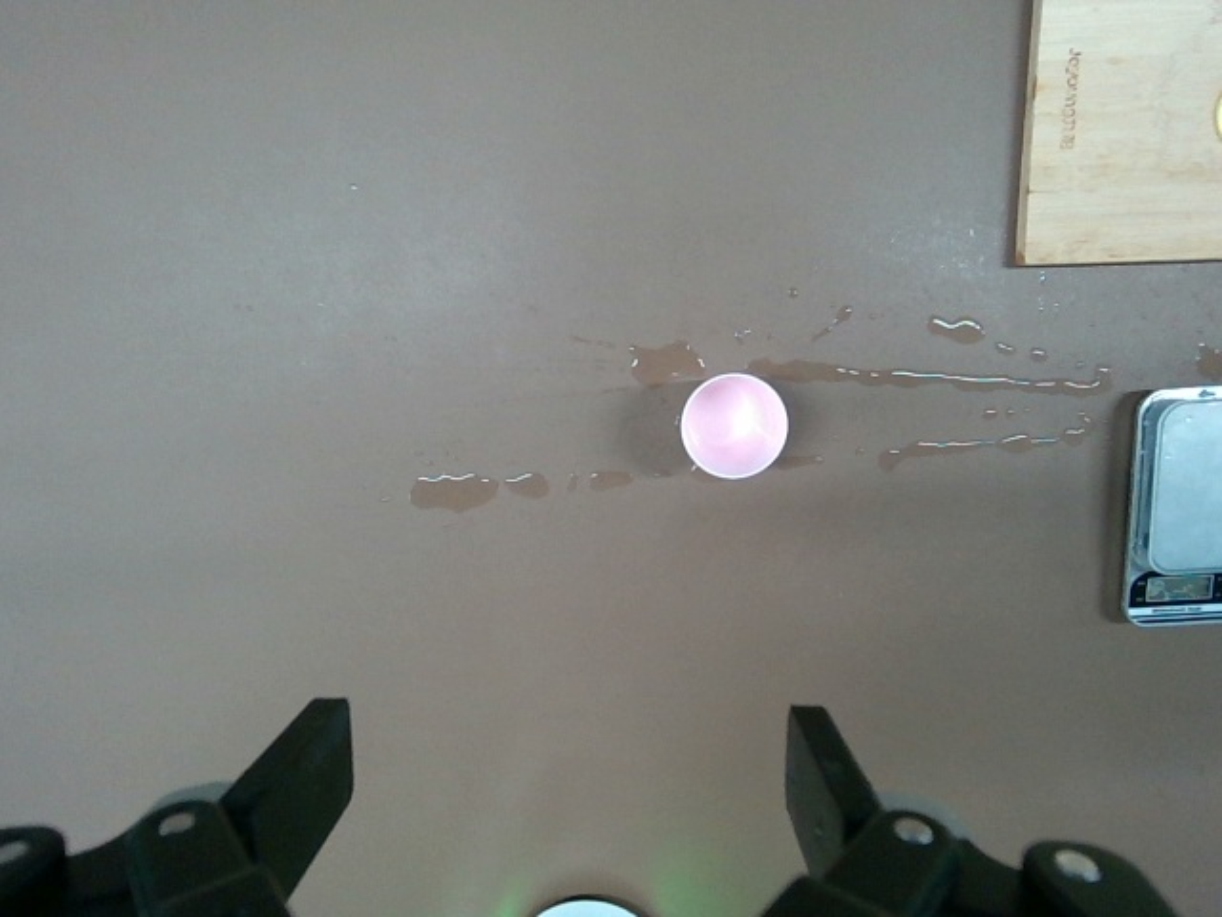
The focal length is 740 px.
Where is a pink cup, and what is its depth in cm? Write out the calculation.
Pixel: (736, 421)
Opposite edges: (696, 463), (772, 388)
Span in the image = √((772 - 696)² + (463 - 388)²) = 107 px
Real span ≈ 7.9 cm
Distance = focal length · real span / span in the image = 740 · 7.9 / 107 = 54.6 cm
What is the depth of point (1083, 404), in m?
0.61
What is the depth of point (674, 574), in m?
0.65
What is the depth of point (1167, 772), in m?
0.68
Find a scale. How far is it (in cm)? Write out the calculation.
Pixel: (1173, 558)
Opposite edges: (1173, 390), (1173, 623)
Span in the image = 623 - 390 = 233 px
Real span ≈ 20.0 cm
Distance = focal length · real span / span in the image = 740 · 20.0 / 233 = 63.5 cm
